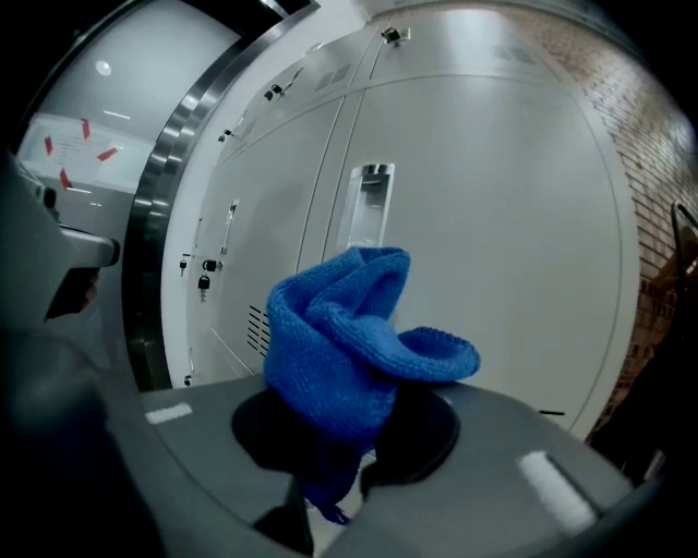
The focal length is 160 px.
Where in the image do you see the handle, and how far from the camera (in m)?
(369, 207), 0.133 m

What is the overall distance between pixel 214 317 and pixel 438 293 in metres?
0.409

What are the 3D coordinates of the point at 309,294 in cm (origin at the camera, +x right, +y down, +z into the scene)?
(-1.7, 0.7, 6.9)

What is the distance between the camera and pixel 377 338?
6.3 cm

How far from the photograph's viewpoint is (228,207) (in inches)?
11.47

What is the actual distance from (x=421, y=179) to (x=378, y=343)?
12.5cm

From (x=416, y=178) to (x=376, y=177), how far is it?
0.035 m

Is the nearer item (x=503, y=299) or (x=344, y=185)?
(x=503, y=299)

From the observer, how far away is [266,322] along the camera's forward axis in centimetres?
19.2

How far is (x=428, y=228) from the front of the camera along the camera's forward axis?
110 millimetres

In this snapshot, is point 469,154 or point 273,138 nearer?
point 469,154

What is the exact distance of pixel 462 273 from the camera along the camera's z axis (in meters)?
0.098

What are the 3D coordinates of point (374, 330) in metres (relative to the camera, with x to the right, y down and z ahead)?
(0.010, 0.022, 0.066)

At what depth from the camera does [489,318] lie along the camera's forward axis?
87 millimetres

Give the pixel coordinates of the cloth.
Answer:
[350,350]

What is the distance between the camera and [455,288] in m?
0.100

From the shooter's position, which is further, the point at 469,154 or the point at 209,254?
the point at 209,254

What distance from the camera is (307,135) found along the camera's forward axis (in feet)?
0.609
